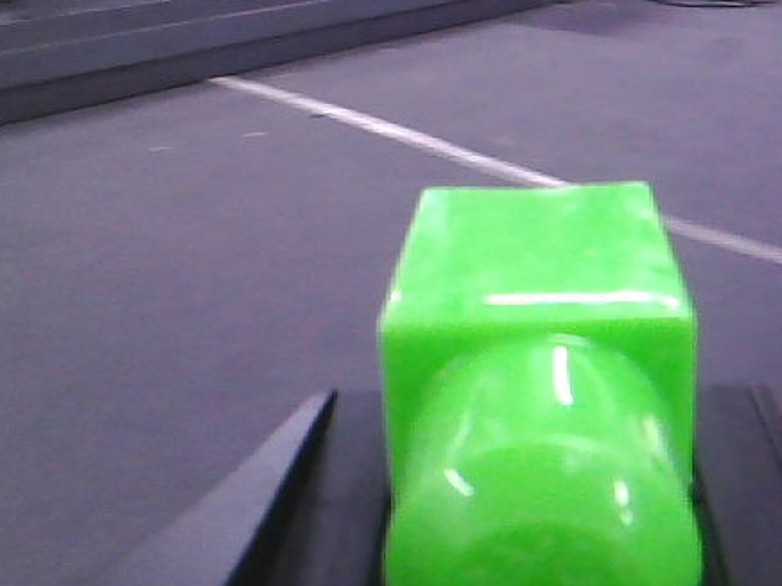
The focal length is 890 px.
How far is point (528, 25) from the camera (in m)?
1.580
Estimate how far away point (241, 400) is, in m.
0.556
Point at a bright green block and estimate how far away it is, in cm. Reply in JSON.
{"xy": [537, 323], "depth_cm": 9.5}
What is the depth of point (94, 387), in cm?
56.2
